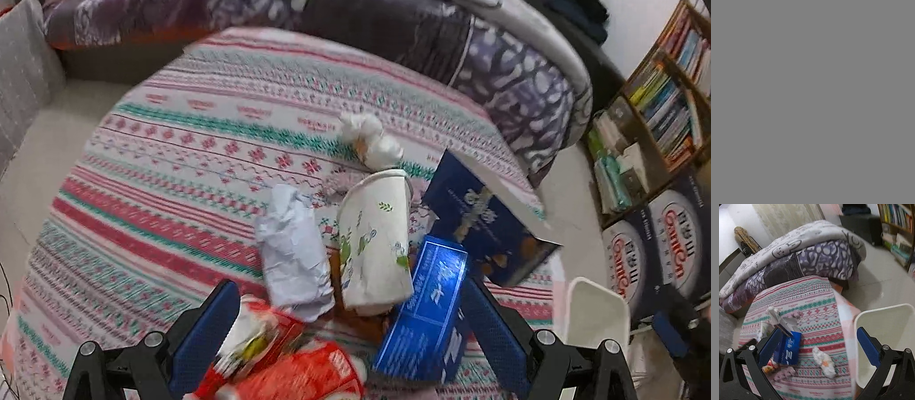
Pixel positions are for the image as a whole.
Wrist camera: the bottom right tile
the spot at (x=817, y=303) distance to camera:
324 mm
camera proximity the crumpled tissue near (x=823, y=360) vs the spot at (x=786, y=347):
the crumpled tissue near (x=823, y=360)
range to the spot at (x=790, y=239):
503 mm
nearer to lens (the blue box near (x=789, y=347) / the spot at (x=797, y=319)):
the blue box near (x=789, y=347)
the spot at (x=895, y=271) distance to camera:
559 mm
the spot at (x=801, y=282) distance from viewpoint:
434 mm
